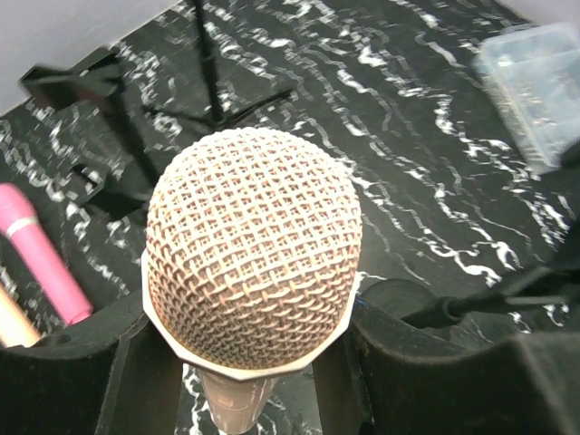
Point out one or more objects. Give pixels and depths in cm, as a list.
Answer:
- pink microphone [35, 249]: 43.5 cm
- rose-gold microphone [253, 249]: 6.7 cm

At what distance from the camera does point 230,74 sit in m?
0.580

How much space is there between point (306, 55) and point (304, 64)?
1.8 cm

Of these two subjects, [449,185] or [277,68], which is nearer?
[449,185]

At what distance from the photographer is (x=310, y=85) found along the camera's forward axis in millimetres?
580

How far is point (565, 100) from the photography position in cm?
55.8

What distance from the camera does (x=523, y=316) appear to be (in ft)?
1.566

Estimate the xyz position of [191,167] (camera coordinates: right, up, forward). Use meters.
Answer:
(-0.019, 0.010, 0.075)

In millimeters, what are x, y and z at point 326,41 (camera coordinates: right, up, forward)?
(55, 271, 611)

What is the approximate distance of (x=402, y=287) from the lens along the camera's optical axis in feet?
1.576

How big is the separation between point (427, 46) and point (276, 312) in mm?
649

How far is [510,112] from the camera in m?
0.557

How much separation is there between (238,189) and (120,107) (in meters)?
0.295

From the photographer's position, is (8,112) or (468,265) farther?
(8,112)

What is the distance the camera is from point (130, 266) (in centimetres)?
46.8

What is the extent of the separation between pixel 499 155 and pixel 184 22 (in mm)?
509

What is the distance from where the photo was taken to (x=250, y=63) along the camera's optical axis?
1.932 feet
